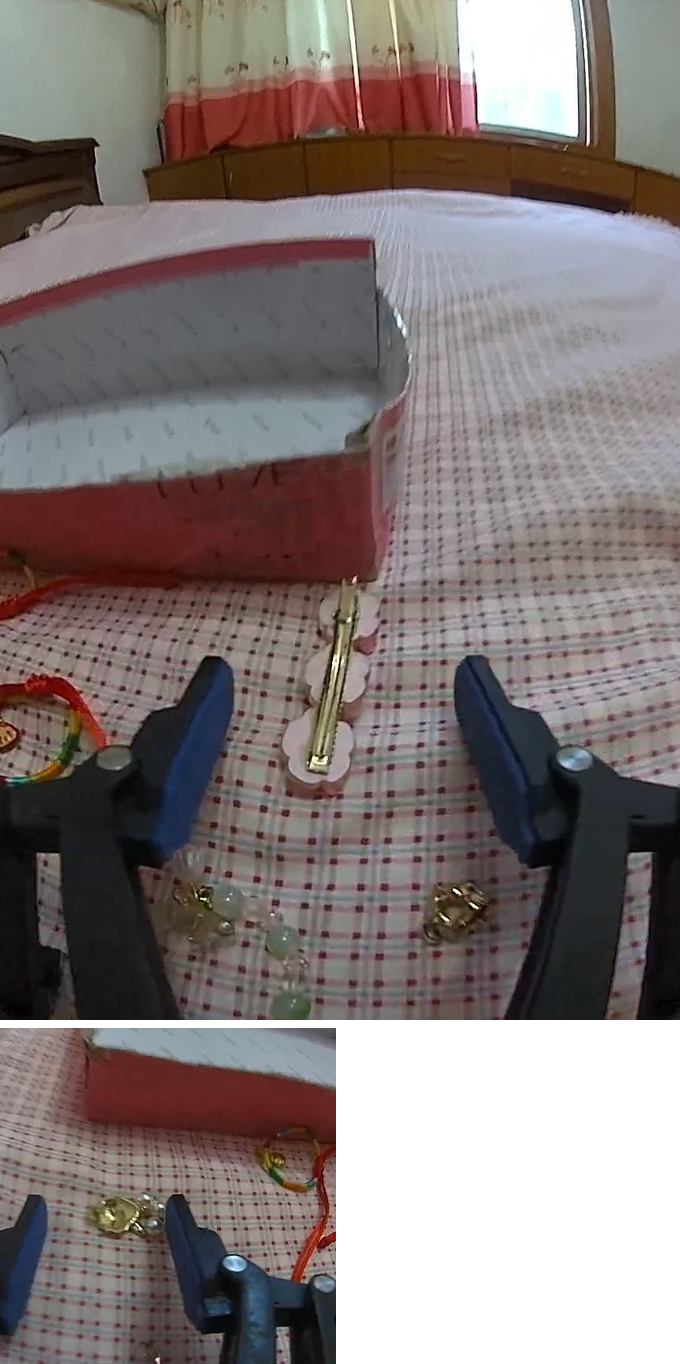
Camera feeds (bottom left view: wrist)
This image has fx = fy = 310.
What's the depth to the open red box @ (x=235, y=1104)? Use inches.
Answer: Looks like 6.3 in.
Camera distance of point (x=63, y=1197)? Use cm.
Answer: 13.0 cm, roughly.
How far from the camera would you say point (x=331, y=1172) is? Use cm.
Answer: 17.8 cm from the camera.
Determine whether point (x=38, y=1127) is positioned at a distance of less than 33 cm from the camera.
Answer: Yes.
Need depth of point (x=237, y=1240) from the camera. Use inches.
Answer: I'd estimate 5.5 in.
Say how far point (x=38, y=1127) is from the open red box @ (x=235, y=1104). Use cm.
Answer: approx 10.3 cm
